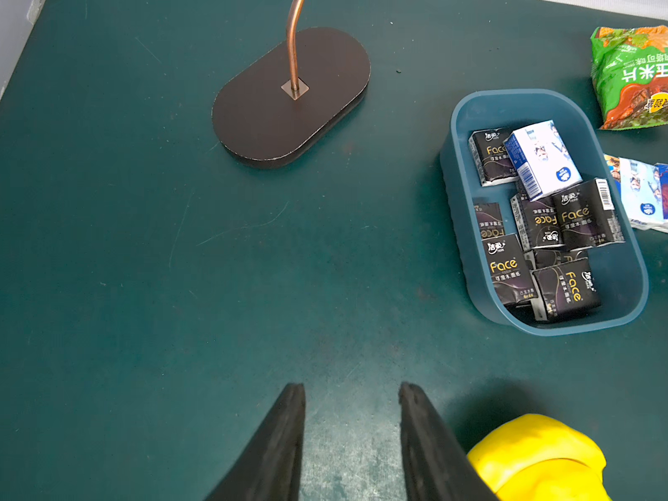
### Left or right of the gripper: the blue-grey storage box at (514, 108)?
right

### Robot self-check: advance 7.9 in in gripper direction; still short of the blue-grey storage box at (514, 108)? True or false?
true

### In this wrist-cam shot, should you move up or down to point straight at the blue-grey storage box at (514, 108)?
up

